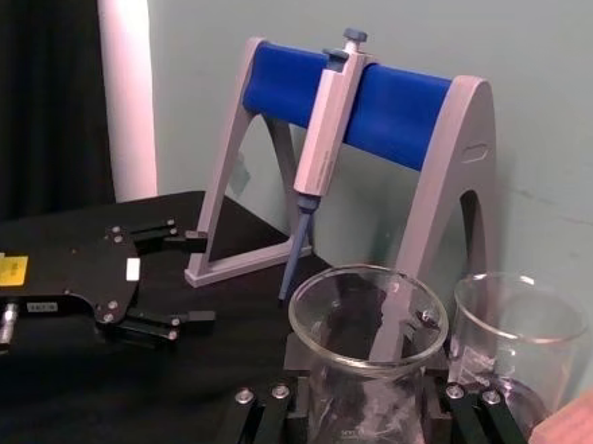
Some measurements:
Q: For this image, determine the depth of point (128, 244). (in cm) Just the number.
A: 40.3
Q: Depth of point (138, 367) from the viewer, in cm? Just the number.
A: 48.4
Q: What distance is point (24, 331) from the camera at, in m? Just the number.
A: 0.526
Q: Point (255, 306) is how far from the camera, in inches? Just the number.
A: 23.0
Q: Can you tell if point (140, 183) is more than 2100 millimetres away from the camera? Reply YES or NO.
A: NO
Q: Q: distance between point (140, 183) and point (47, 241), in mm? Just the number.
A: 462
